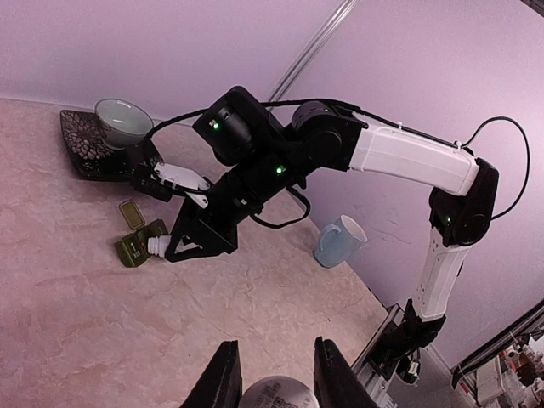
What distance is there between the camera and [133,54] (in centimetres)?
56.2

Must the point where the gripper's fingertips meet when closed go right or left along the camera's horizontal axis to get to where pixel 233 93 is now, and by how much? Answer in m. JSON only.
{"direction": "left", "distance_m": 0.042}

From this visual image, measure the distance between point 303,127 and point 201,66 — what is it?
21.28 inches

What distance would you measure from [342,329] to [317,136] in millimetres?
414

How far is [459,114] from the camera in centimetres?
65.7

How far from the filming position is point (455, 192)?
34.4 centimetres

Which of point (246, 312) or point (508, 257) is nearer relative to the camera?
point (246, 312)

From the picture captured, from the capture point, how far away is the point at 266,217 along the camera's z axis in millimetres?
695

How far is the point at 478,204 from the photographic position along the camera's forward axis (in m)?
0.338

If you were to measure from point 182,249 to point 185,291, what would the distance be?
0.216 feet

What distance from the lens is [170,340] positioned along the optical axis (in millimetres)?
323

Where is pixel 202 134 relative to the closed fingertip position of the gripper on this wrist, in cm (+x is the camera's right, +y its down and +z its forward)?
(-7.5, -12.4, 20.9)

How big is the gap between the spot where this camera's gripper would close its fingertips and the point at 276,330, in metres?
0.382

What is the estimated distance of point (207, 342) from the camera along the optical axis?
356mm

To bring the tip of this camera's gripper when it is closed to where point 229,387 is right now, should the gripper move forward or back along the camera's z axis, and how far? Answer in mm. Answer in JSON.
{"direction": "back", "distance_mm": 24}

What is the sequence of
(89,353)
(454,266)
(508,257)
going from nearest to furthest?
(89,353), (454,266), (508,257)

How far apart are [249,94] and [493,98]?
0.681 metres

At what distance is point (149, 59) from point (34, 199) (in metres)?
0.427

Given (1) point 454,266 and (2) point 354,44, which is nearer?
(1) point 454,266

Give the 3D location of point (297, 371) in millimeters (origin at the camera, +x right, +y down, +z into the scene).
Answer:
(37, 251, 402)

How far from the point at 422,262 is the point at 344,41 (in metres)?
0.699

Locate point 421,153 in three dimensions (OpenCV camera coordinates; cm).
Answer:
(16.9, -5.8, 31.1)

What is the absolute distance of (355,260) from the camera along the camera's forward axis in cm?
84.6

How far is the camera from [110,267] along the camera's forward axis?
344 mm

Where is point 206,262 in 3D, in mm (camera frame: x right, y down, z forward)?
(-105, 92, 466)

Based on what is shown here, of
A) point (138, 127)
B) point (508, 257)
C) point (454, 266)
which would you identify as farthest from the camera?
point (508, 257)

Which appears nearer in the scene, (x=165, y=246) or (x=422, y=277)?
(x=165, y=246)
